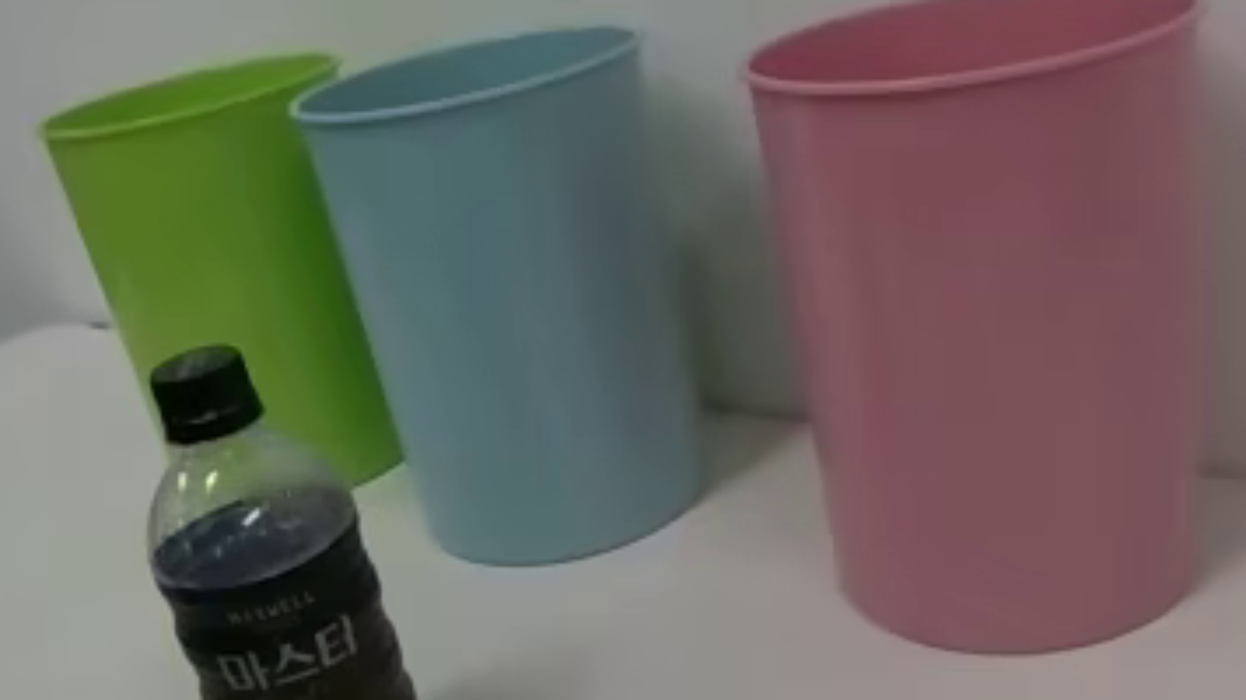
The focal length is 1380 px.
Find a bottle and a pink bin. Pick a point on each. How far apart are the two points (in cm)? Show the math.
Bottle: pixel (271, 582), depth ≈ 43.1 cm
Pink bin: pixel (988, 257), depth ≈ 45.3 cm
Gap across the image ≈ 25.2 cm
Depth gap = 45.3 − 43.1 = 2.2 cm
Distance = √(gap across the image² + depth gap²) = √(25.2² + 2.2²) = 25.3 cm
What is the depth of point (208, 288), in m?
0.71
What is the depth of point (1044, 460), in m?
0.48
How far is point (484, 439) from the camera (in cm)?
62.8
